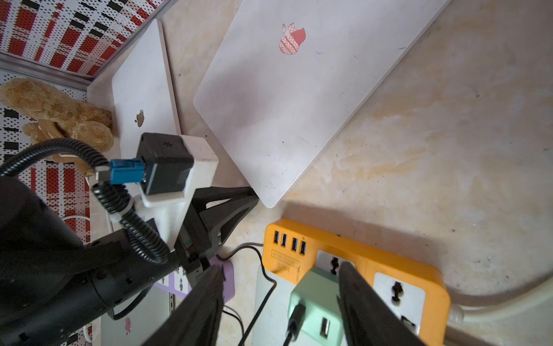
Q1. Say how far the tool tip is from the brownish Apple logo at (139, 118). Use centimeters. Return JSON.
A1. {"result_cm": 44.3}

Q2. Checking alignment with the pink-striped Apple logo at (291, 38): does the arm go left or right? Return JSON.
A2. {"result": "right"}

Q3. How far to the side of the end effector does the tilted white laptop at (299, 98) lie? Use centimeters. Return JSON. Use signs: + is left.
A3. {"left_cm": -2.2}

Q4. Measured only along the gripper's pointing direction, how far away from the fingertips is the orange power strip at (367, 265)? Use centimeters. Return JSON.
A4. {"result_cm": 5.0}

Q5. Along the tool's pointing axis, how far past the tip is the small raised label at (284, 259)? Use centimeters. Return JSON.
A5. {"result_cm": 8.0}

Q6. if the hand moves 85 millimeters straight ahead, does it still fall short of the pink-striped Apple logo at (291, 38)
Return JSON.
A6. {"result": true}

